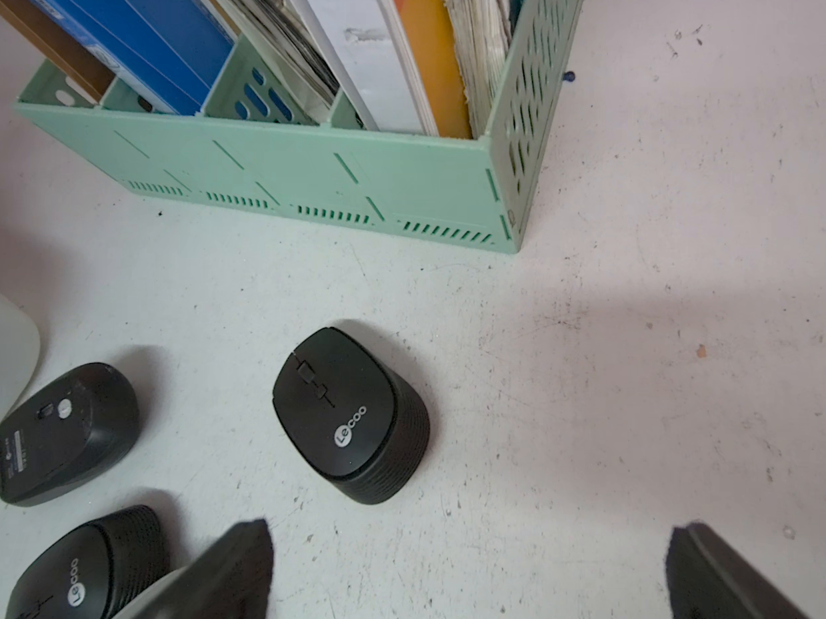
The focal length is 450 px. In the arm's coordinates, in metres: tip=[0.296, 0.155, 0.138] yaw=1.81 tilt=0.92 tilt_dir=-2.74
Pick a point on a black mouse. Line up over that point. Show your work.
Black mouse: at (350, 410)
Going straight down, the gripper lands at: (539, 535)
Gap right in the image ≈ -0.087 m
Gap up in the image ≈ 0.051 m
Image right, in the arm's axes = (cos(yaw), sin(yaw)) = (cos(1.81), sin(1.81)) = (-0.237, 0.972)
Image up, in the arm's axes = (-sin(yaw), cos(yaw)) = (-0.972, -0.237)
Move = gap right × image right + gap up × image up = -0.087 × (-0.237, 0.972) + 0.051 × (-0.972, -0.237) = (-0.029, -0.097) m
Target = tip + move = (0.296, 0.155) + (-0.029, -0.097) = (0.267, 0.058) m
Length of the move = √((-0.029)² + (-0.097)²) = 0.101 m
Lined up before the move (within 0.02 m)? 0.101 ≥ 0.02, so no
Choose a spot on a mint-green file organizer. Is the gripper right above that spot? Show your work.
Mint-green file organizer: at (435, 188)
Going straight down, the gripper lands at: (539, 535)
Gap right in the image ≈ -0.038 m
Gap up in the image ≈ 0.146 m
Image right, in the arm's axes = (cos(yaw), sin(yaw)) = (cos(1.81), sin(1.81)) = (-0.237, 0.972)
Image up, in the arm's axes = (-sin(yaw), cos(yaw)) = (-0.972, -0.237)
Move = gap right × image right + gap up × image up = -0.038 × (-0.237, 0.972) + 0.146 × (-0.972, -0.237) = (-0.133, -0.072) m
Target = tip + move = (0.296, 0.155) + (-0.133, -0.072) = (0.163, 0.083) m
Length of the move = √((-0.133)² + (-0.072)²) = 0.151 m
Lined up (within 0.02 m)? 0.151 ≥ 0.02, so no
